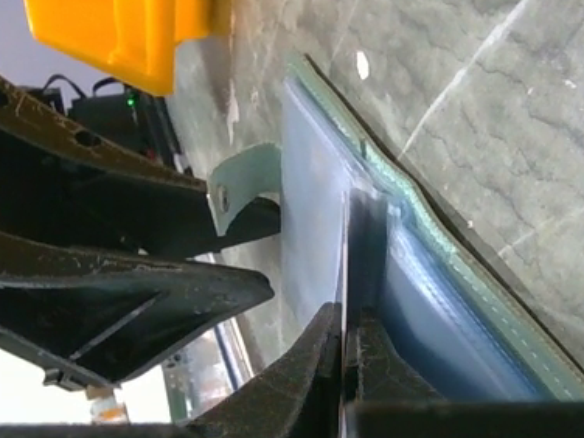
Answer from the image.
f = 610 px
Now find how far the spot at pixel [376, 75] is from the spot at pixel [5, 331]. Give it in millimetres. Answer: 160
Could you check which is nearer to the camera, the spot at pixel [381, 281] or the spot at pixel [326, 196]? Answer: spot at pixel [381, 281]
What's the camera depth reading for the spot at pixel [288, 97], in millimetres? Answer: 195
